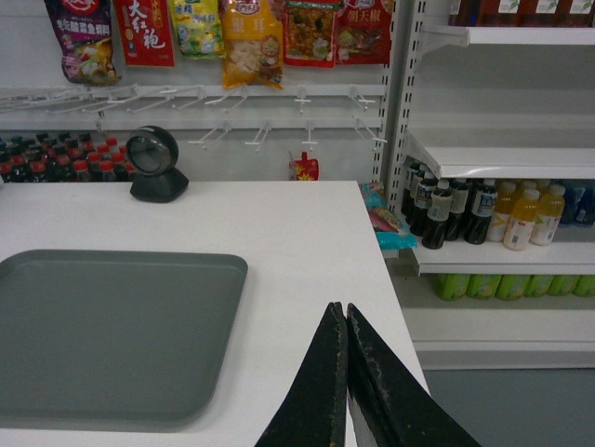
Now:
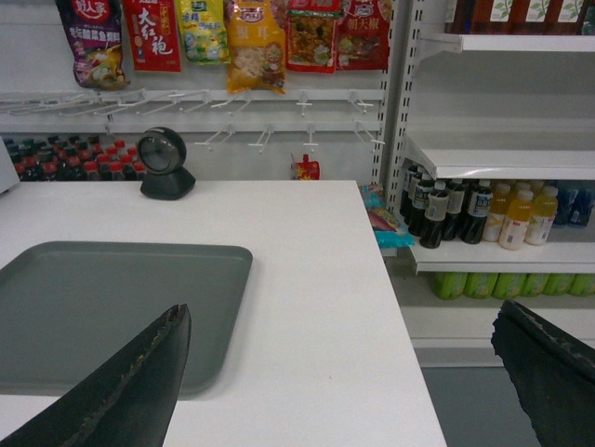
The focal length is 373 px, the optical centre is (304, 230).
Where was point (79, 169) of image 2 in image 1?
[69, 168]
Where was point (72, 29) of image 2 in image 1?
[59, 21]
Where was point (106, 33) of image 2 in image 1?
[95, 26]
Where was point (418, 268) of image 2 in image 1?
[421, 270]
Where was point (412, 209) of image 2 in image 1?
[414, 209]
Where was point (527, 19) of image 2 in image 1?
[537, 10]
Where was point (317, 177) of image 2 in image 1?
[316, 176]
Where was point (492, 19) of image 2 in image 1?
[500, 10]
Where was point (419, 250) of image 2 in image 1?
[422, 252]
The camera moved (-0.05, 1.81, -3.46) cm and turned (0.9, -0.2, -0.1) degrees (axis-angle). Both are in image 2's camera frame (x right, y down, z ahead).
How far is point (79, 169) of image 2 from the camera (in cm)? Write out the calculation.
Same point in image 1: (69, 168)
Lens distortion: small
With the camera's turn undone = (69, 168) rotated by (-0.9, 0.2, 0.1) degrees = (71, 174)
Shift in x = 71 − 79 = -8 px, too small to triangulate
Depth by eye ≈ 106.8 cm
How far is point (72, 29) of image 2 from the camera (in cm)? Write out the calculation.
Same point in image 1: (59, 21)
Lens distortion: small
With the camera's turn undone = (59, 21) rotated by (-0.9, 0.2, 0.1) degrees = (63, 29)
Shift in x = 63 − 72 = -9 px, too small to triangulate
Depth by eye ≈ 100.2 cm
